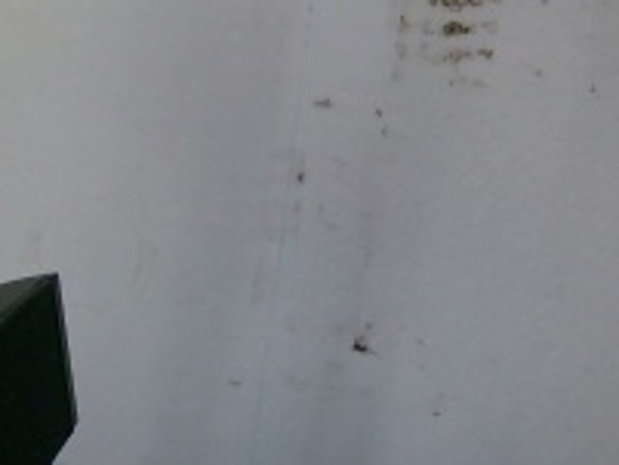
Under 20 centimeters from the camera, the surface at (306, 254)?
no

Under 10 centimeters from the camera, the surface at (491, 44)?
no

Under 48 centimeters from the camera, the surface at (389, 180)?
yes

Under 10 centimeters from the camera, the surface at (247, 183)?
no

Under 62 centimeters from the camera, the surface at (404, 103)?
yes

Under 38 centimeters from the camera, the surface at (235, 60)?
yes

